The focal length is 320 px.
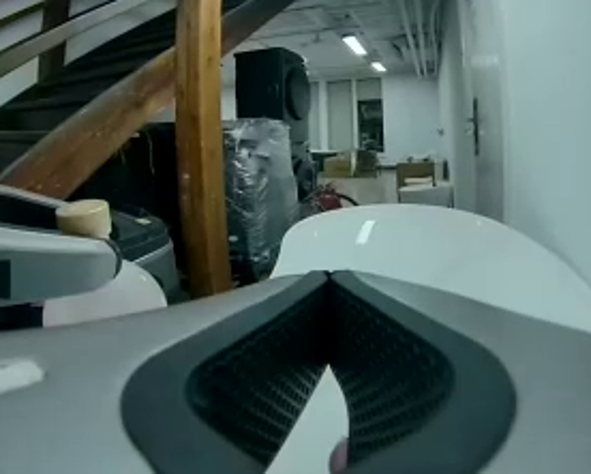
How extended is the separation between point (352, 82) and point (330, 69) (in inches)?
17.36

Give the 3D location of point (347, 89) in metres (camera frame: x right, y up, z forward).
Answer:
(0.677, 1.898, 3.883)

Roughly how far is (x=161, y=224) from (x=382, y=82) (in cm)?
373.8

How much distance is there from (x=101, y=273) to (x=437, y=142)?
436.8 cm

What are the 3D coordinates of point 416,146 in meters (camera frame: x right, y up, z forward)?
(1.594, 1.119, 3.974)

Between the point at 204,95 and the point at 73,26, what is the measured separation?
1.924 ft

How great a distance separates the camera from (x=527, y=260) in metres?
0.540

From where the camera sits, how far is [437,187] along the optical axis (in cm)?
361.4

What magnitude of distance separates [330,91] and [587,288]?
422.3 centimetres

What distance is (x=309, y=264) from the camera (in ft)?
2.193

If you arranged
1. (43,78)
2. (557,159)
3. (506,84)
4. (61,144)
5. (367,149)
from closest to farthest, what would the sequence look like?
1. (557,159)
2. (506,84)
3. (61,144)
4. (43,78)
5. (367,149)

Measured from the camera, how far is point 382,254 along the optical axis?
2.228 feet

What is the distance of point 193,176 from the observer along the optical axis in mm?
1346

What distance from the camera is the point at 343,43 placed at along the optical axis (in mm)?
3164

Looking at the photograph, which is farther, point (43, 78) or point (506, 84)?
point (43, 78)

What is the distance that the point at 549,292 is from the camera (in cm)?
43.5

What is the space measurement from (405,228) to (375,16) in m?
3.002

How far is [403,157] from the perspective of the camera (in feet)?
13.381

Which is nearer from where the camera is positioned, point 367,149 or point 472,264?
point 472,264

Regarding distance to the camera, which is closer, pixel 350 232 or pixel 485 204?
pixel 350 232

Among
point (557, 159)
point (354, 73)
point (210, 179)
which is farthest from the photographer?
point (354, 73)

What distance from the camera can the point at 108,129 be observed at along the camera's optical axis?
1.031m

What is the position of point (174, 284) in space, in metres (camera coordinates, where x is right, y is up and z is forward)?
(-0.435, -0.183, 1.215)
